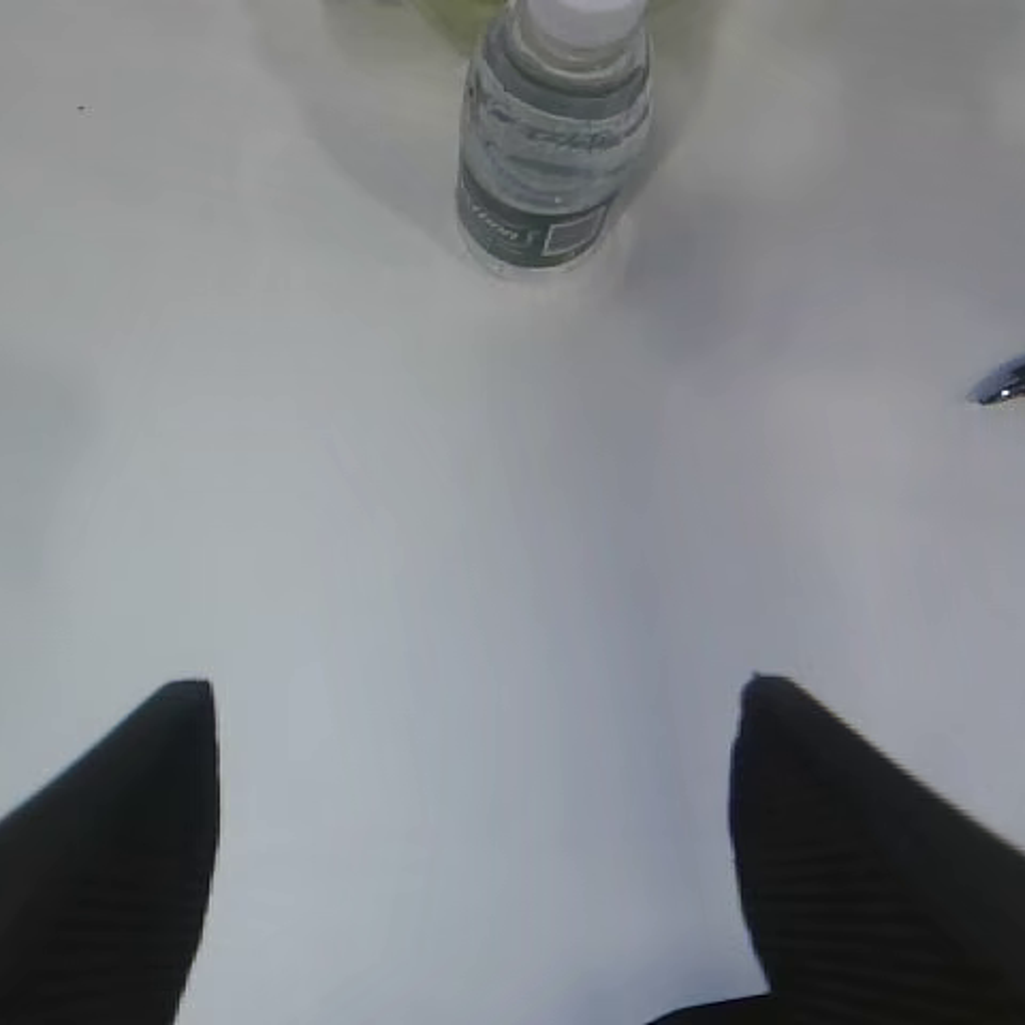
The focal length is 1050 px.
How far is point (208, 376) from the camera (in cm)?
42.2
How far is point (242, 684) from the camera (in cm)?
40.6
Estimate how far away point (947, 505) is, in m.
0.421
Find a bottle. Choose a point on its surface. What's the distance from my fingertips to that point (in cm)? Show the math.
Where the fingertips would meet: pixel (475, 756), depth ≈ 12.0 cm
Bottle: pixel (560, 90), depth ≈ 29.4 cm
Forward = object depth − fingertip depth = 29.4 − 12.0 = 17.4 cm
Right of the fingertips ≈ 2.7 cm
Down from the fingertips ≈ -14.0 cm
Distance = √(forward² + right² + down²) = √(17.4² + 2.7² + (-14.0)²) = 22.5 cm
